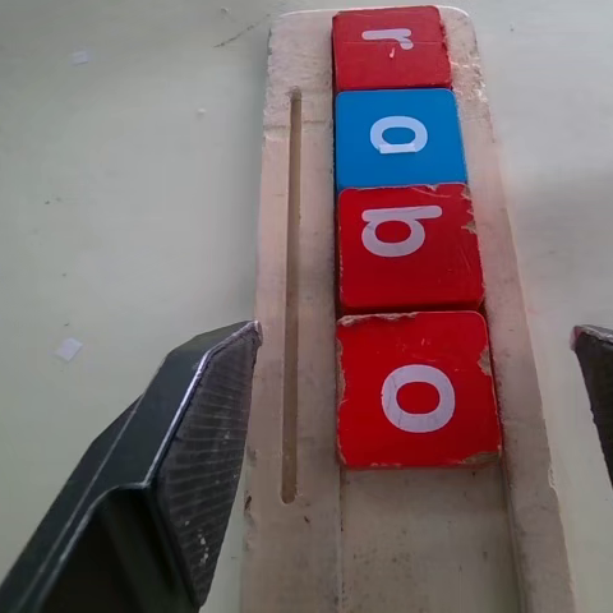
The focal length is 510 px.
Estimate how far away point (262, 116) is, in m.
0.14
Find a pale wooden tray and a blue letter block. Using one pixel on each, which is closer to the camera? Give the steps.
Pale wooden tray: pixel (392, 542), depth ~ 9.8 cm
Blue letter block: pixel (397, 134), depth ~ 12.8 cm
Comparison: 9.8 < 12.8
Closer: pale wooden tray
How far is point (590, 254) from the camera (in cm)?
12.7
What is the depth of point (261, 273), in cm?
12.1
